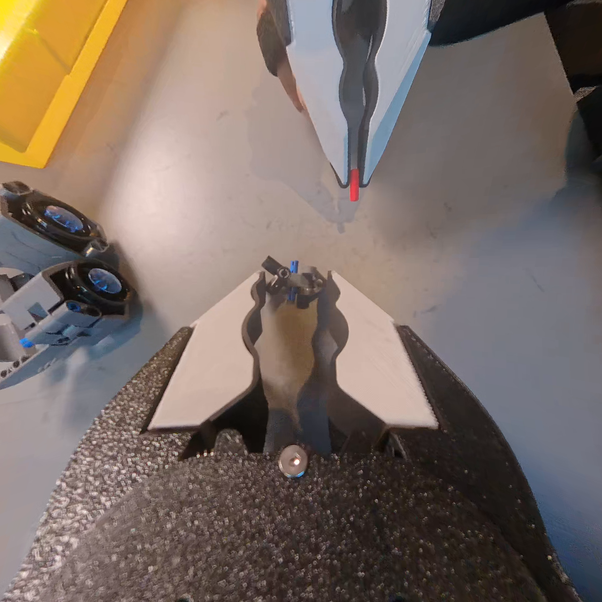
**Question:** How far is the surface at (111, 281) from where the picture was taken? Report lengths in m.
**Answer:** 0.134

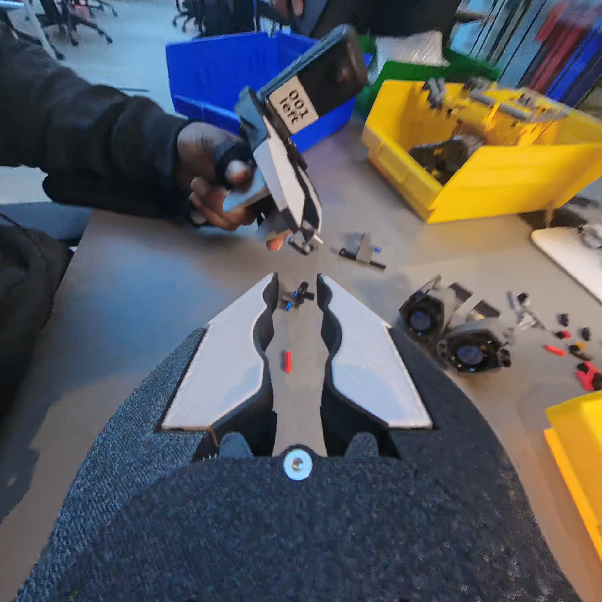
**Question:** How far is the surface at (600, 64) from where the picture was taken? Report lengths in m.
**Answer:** 3.004

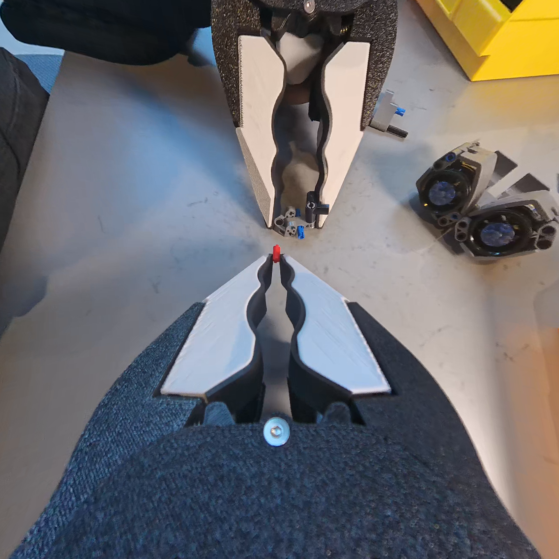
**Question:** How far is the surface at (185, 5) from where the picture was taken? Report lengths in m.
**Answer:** 0.212

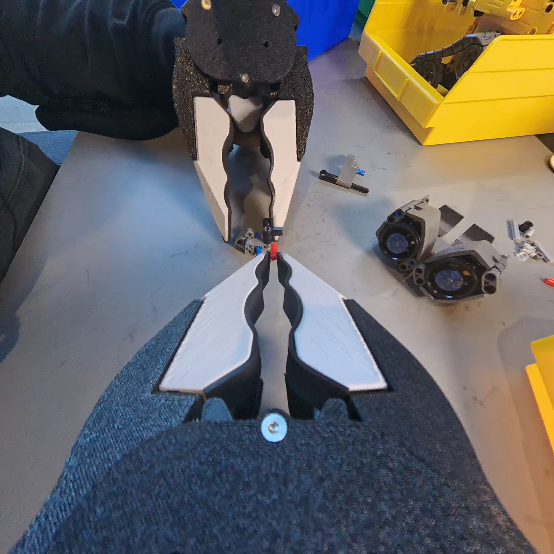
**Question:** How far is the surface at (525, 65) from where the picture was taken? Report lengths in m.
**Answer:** 0.218

